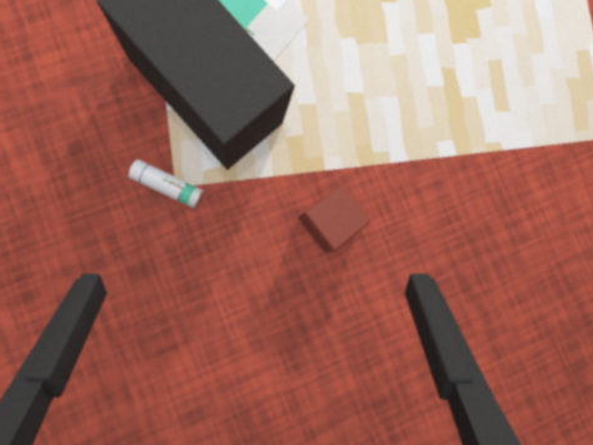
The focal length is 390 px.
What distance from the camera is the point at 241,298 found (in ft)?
0.907

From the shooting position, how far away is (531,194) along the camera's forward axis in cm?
31.7

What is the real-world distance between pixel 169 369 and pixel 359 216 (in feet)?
0.542

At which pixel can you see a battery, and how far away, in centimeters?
[165,184], 26.2 centimeters

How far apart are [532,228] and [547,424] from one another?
5.67 inches

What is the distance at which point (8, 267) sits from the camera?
0.255 metres

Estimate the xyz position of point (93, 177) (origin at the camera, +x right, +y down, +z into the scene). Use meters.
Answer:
(-0.143, -0.032, 0.269)

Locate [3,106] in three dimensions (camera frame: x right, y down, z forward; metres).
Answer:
(-0.207, -0.082, 0.264)

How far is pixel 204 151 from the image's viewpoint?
0.282 m

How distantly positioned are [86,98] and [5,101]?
5.5cm

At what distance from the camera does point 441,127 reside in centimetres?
31.1

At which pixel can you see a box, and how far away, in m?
(204, 70), 0.220 m

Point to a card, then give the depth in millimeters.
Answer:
(267, 21), 298 millimeters

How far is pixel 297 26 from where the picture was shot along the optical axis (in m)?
0.301

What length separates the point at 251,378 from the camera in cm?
27.2

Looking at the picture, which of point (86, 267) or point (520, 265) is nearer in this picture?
point (86, 267)

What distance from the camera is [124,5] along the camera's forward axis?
217mm

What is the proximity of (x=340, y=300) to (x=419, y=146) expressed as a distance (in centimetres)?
13.1

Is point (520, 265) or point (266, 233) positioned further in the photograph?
point (520, 265)

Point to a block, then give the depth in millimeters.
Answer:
[335,219], 259 millimeters
